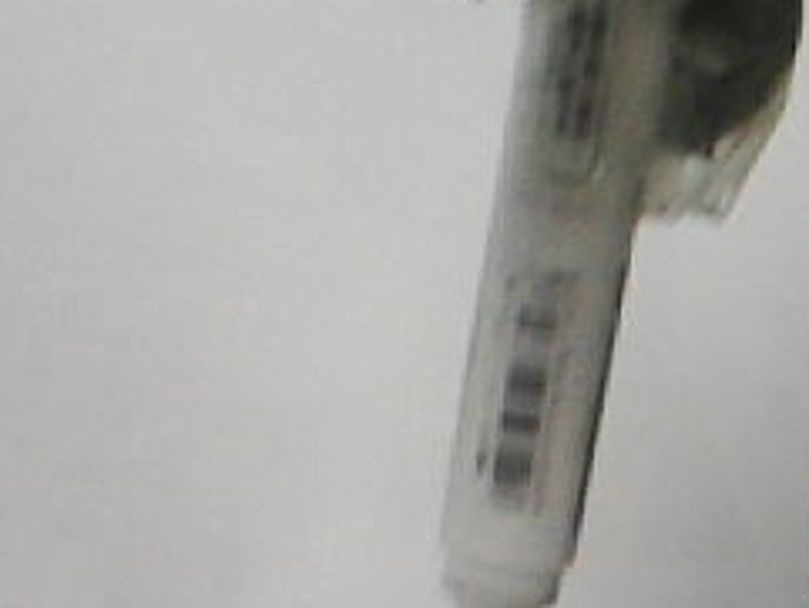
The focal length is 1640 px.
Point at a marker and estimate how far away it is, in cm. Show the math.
Location: (599, 11)
Edges: (488, 251), (627, 274)
Apparent size = √((627 − 488)² + (274 − 251)²) = 141 px
True size ≈ 1.4 cm
Depth = focal length × true size / apparent size = 1640 × 1.4 / 141 = 16.3 cm
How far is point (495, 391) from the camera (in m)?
0.164
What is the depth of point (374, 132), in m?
0.379
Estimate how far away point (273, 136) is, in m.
0.366
